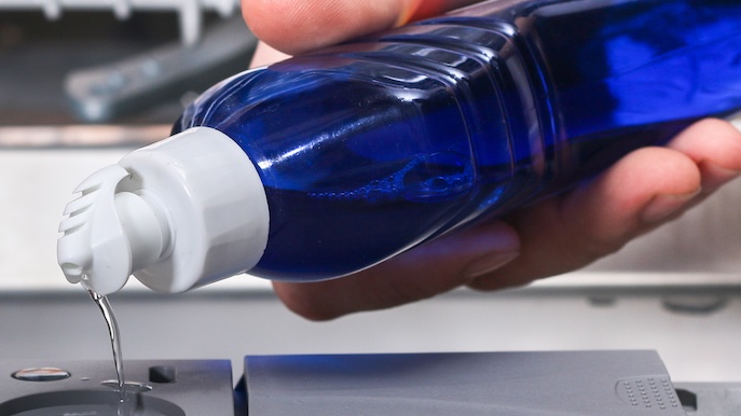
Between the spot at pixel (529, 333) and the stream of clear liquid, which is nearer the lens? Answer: the stream of clear liquid
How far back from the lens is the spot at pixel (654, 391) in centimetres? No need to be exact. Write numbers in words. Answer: thirty-nine centimetres
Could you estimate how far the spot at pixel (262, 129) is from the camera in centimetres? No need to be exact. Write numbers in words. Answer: thirty-seven centimetres
